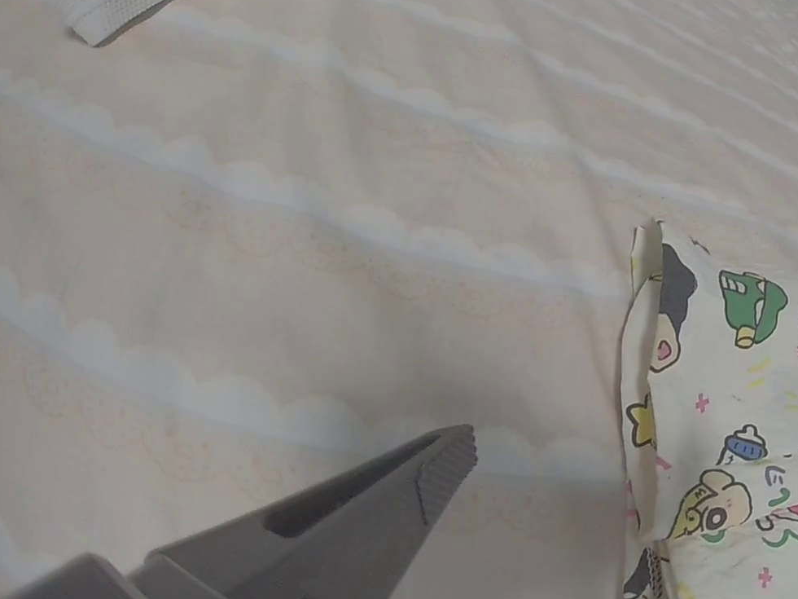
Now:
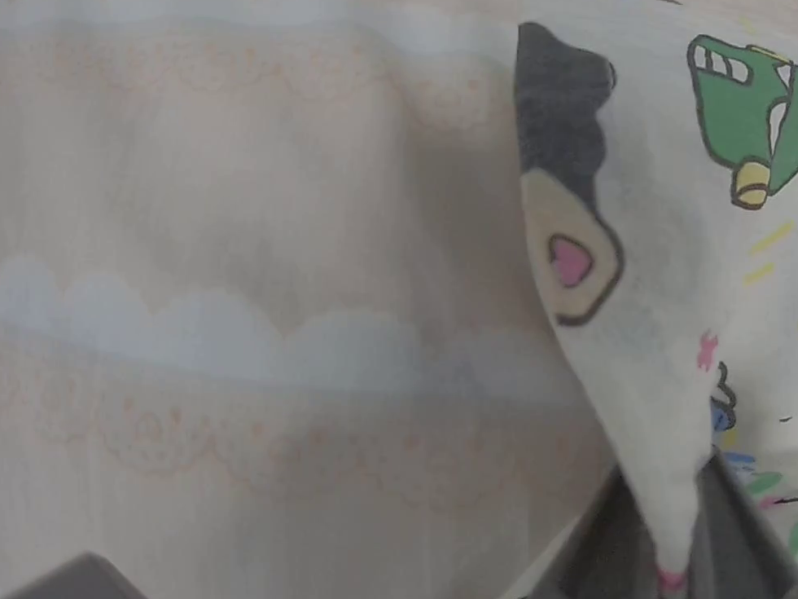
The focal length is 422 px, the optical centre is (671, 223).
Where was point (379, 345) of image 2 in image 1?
[596, 454]
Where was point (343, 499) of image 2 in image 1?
[581, 529]
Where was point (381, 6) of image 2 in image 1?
[565, 268]
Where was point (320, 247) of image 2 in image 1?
[563, 407]
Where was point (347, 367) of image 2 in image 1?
[582, 465]
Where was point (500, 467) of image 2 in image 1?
[650, 509]
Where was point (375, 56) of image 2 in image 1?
[570, 302]
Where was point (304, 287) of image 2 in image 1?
[557, 427]
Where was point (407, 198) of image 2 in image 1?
[600, 383]
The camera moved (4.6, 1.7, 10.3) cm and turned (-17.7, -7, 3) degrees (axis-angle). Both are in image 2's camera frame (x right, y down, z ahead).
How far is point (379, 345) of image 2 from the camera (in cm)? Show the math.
Same point in image 1: (596, 454)
Lens distortion: too large to triangulate
Depth by eye ≈ 6.4 cm
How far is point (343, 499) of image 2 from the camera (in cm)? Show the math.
Same point in image 1: (581, 529)
Lens distortion: too large to triangulate
Depth by eye ≈ 5.2 cm
